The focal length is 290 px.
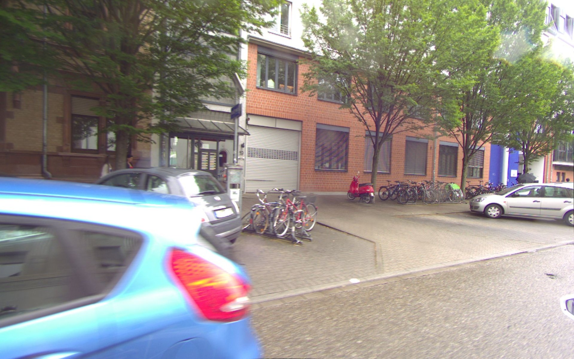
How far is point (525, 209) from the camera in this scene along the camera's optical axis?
452 inches

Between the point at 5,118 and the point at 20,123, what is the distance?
0.40 metres

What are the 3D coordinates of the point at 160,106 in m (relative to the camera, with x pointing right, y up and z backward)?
(-3.77, 2.13, -8.64)

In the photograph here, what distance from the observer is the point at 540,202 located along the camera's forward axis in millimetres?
11283

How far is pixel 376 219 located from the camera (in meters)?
9.60

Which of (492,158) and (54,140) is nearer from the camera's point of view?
(54,140)

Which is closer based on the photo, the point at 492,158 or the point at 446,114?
the point at 446,114

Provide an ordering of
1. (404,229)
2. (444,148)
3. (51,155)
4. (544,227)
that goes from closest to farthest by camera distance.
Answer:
1. (404,229)
2. (544,227)
3. (51,155)
4. (444,148)

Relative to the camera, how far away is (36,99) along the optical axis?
33.7 feet

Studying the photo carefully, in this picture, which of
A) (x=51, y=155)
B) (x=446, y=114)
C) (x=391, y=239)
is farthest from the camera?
(x=446, y=114)

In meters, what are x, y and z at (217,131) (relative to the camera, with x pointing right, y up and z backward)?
(-2.95, 1.98, -12.14)

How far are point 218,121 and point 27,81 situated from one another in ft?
26.8

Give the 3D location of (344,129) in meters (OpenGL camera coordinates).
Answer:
(3.22, 2.97, -17.29)

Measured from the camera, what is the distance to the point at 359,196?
13.4 metres

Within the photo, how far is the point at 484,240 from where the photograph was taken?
7576 mm

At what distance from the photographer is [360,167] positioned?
17943mm

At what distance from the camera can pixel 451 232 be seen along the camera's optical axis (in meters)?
8.28

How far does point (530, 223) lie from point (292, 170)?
33.8 feet

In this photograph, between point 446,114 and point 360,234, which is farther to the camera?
point 446,114

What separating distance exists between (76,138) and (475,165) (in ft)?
93.7

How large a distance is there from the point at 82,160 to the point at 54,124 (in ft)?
4.88

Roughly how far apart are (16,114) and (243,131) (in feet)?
26.8

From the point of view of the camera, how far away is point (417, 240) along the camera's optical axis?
694cm
